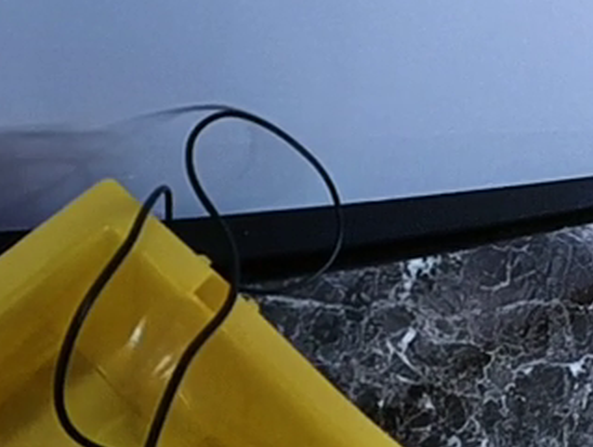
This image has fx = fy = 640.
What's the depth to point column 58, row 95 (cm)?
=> About 16 centimetres.
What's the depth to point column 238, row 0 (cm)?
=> About 15 centimetres.
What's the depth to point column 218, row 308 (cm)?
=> About 13 centimetres.
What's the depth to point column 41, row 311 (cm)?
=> About 13 centimetres.
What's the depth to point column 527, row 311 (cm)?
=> About 28 centimetres.
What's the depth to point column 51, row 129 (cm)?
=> About 17 centimetres.
